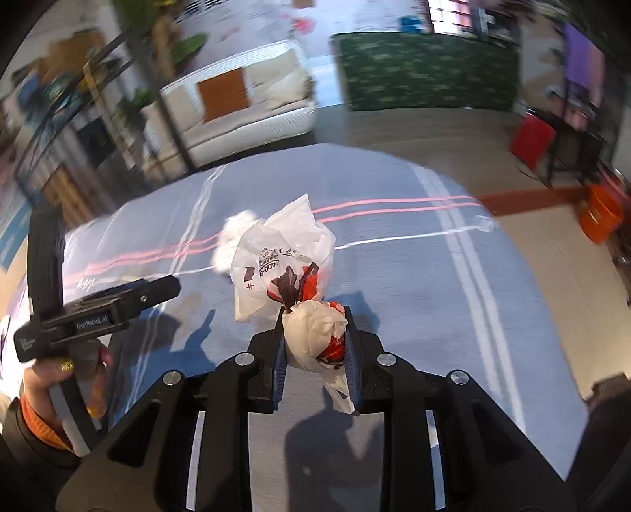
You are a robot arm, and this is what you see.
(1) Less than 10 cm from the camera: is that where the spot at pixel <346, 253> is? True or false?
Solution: false
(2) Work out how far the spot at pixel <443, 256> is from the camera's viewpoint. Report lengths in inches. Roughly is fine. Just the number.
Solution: 8
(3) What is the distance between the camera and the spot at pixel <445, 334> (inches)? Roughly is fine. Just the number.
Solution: 6
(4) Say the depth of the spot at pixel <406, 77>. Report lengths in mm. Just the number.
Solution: 1538
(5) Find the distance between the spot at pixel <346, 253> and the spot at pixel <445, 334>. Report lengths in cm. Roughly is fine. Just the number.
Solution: 11
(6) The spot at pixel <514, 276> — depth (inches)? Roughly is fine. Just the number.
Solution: 6
